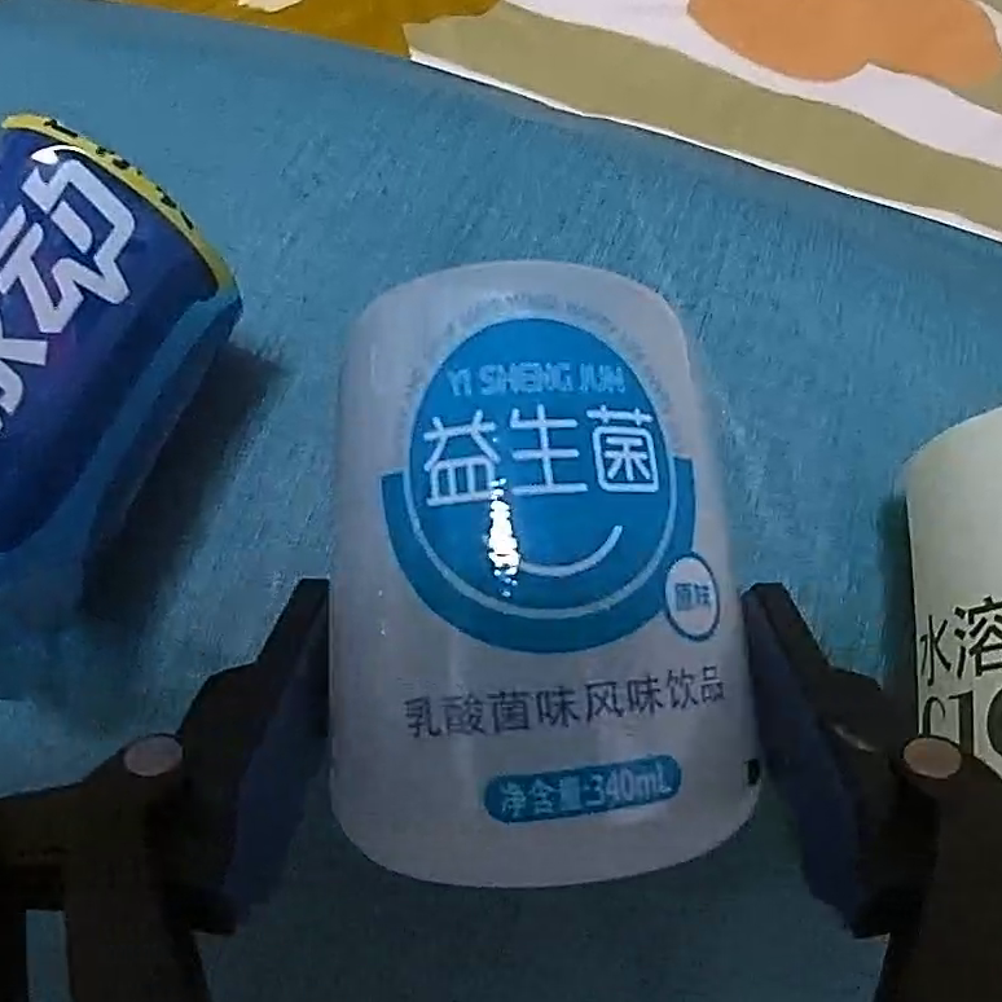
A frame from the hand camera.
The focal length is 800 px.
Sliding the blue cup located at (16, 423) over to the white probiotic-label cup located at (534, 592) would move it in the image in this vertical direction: down.
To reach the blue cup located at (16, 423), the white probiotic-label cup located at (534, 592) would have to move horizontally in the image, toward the left.
